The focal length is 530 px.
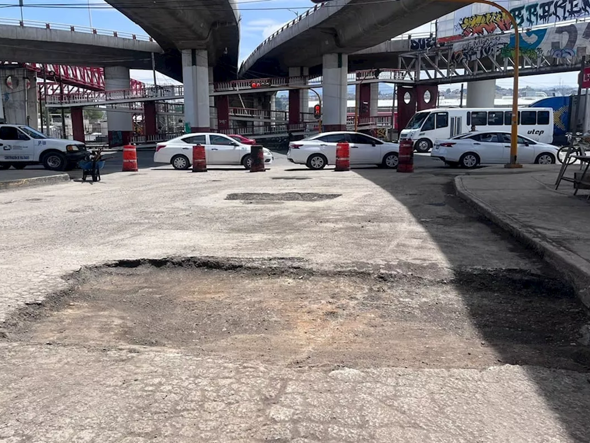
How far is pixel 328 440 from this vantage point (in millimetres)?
2674

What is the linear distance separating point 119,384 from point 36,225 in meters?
6.17

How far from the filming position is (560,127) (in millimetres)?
35778

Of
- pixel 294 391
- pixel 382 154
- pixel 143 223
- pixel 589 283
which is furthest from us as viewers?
pixel 382 154

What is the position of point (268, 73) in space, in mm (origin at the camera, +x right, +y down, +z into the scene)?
(-3503, -19798, 70790)

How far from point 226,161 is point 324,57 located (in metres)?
26.3

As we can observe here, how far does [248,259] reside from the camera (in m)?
6.16

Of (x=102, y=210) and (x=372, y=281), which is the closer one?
(x=372, y=281)

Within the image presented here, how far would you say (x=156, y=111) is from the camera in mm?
56787

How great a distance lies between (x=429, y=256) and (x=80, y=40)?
4684cm

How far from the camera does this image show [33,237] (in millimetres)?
7476

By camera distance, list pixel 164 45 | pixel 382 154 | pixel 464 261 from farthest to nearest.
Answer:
pixel 164 45 > pixel 382 154 > pixel 464 261

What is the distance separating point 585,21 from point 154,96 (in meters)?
36.3

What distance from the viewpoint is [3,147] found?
2037 centimetres

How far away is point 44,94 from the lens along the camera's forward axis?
61.7m

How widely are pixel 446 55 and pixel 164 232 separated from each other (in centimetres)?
4628

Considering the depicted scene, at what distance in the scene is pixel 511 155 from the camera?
1860 cm

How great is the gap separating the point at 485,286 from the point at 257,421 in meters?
3.33

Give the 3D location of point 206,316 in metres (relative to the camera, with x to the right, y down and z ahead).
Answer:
(-0.76, 0.82, 4.51)

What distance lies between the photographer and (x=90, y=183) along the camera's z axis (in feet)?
51.7

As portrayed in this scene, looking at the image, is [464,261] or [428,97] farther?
[428,97]

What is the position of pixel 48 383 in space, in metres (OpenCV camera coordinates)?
(-1.52, 1.00, 3.21)

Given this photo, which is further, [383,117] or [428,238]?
[383,117]
